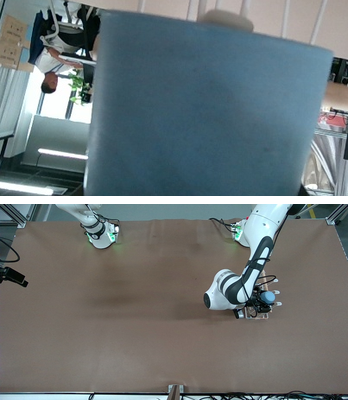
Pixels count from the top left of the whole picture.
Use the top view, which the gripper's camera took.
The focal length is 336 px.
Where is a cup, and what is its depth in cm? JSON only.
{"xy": [198, 141], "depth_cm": 8.8}
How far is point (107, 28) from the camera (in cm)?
9.2
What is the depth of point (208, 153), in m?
0.09
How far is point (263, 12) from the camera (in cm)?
63.8
